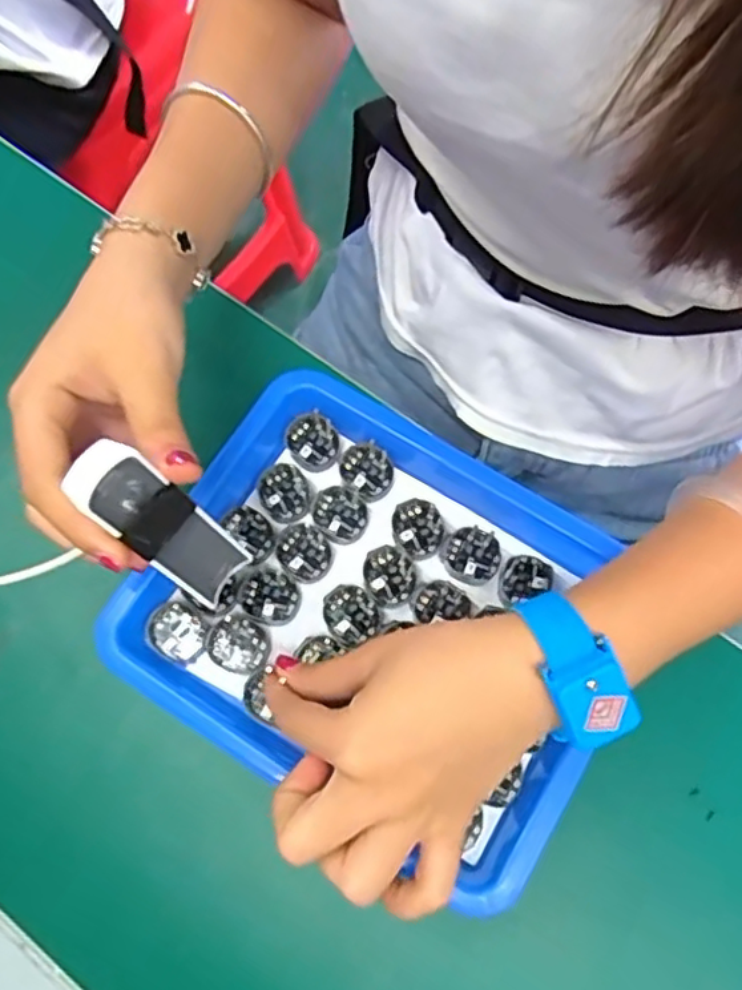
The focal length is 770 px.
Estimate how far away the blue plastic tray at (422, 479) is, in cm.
36.2
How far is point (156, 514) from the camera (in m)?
0.28
